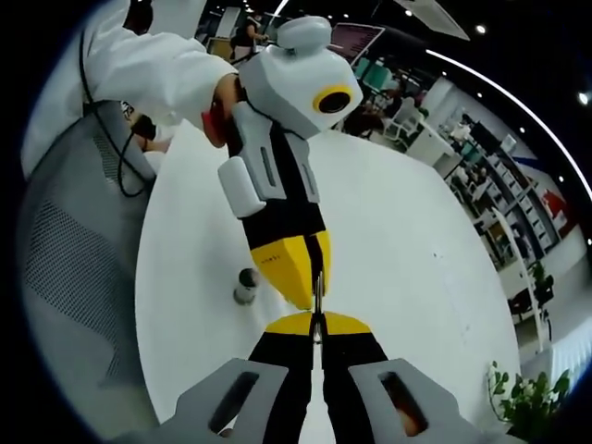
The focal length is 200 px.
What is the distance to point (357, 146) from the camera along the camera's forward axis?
0.59 metres

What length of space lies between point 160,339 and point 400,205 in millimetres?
552

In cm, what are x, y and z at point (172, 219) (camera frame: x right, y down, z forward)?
(-18.8, -1.2, 23.0)

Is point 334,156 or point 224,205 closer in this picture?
point 224,205

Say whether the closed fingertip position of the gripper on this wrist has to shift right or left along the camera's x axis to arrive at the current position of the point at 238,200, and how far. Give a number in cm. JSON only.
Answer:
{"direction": "left", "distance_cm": 4.0}

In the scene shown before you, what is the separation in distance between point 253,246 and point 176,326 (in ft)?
0.52

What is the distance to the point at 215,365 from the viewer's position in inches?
6.12

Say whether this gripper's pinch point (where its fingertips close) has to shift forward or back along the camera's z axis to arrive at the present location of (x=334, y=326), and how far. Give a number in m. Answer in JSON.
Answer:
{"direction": "back", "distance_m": 0.034}

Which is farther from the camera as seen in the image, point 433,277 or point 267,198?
point 433,277

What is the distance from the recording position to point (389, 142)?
259.7 cm

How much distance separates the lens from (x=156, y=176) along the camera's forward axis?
10.26 inches

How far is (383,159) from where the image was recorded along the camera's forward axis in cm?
61.5

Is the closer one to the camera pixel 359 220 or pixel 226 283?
pixel 226 283

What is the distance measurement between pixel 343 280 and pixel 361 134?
7.605 feet

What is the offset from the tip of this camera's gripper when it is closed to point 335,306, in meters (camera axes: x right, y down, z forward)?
(0.033, 0.044, 0.126)

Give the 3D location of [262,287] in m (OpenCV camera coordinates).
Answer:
(-0.055, 0.072, 0.231)

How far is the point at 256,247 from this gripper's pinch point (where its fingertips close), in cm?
6.3

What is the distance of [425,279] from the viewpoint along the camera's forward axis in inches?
13.94

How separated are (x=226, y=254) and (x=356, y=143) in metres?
0.55

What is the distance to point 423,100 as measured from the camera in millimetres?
3946

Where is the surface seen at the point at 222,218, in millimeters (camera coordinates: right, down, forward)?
(-121, -13, 264)

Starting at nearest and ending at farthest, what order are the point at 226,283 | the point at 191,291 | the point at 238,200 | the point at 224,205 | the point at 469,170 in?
the point at 238,200
the point at 191,291
the point at 226,283
the point at 224,205
the point at 469,170

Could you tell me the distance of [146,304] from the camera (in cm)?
15.7

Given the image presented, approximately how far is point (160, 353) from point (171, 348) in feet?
0.06

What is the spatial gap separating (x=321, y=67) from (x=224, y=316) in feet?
0.79

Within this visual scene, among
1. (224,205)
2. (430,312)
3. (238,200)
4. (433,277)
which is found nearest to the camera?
(238,200)

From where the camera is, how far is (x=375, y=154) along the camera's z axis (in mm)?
614
